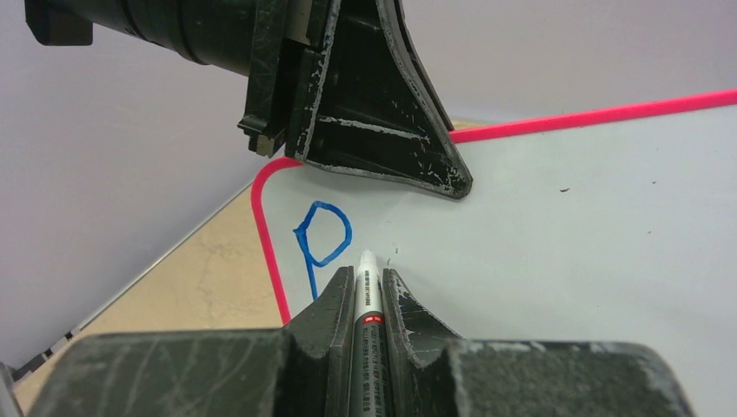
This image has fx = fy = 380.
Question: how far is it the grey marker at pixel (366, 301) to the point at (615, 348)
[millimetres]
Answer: Estimated: 88 millimetres.

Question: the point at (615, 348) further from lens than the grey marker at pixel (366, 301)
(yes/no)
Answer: No.

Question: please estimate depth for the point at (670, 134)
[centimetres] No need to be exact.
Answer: It's 16 centimetres away.

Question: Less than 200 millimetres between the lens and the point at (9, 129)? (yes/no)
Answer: No.

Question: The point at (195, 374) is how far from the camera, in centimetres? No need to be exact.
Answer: Approximately 3 centimetres.

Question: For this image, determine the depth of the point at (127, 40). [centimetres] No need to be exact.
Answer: Maybe 53 centimetres.

